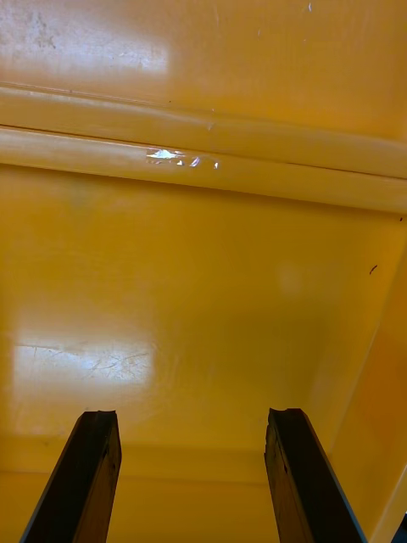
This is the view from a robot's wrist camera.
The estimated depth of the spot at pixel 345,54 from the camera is 7.4 inches.
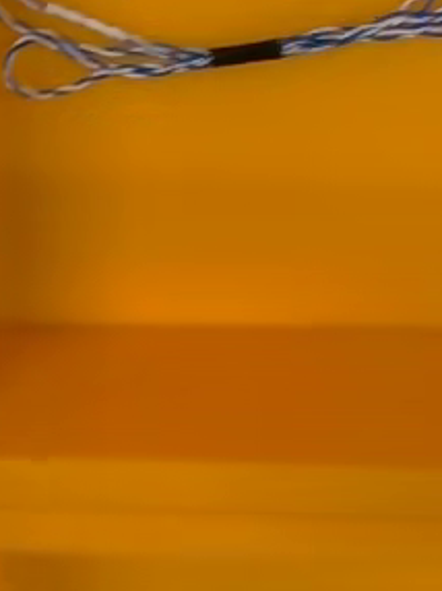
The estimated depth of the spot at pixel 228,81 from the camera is 8.9 inches.
